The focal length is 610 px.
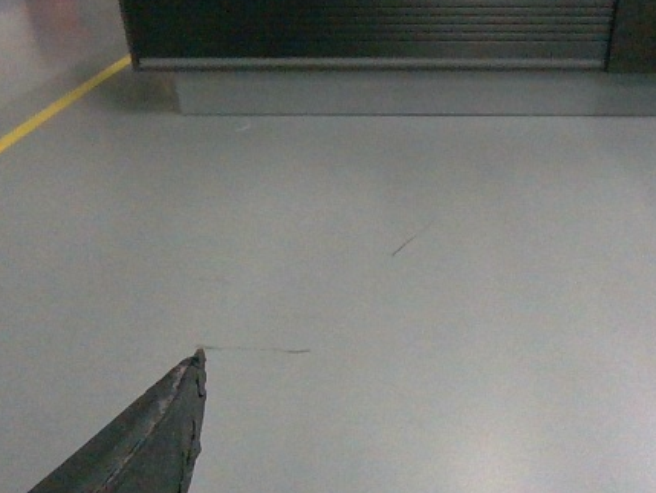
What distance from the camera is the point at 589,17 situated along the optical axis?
1554 millimetres

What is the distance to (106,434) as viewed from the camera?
0.276 ft

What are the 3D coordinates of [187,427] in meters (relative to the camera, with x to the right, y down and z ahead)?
(-0.021, 0.027, 0.095)

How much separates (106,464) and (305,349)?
0.902 m

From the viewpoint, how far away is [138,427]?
85 mm

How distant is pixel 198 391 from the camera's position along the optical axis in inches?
3.99

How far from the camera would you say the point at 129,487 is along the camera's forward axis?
7.9cm

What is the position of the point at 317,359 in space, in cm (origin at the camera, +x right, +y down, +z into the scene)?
(-1.5, 17.1, 95.1)

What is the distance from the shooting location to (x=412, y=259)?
1166 millimetres

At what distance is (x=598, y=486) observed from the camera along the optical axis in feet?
2.386

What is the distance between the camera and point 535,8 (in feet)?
5.138

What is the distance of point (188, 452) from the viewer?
98mm

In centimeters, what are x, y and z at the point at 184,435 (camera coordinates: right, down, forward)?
(-2.1, 2.8, 9.4)
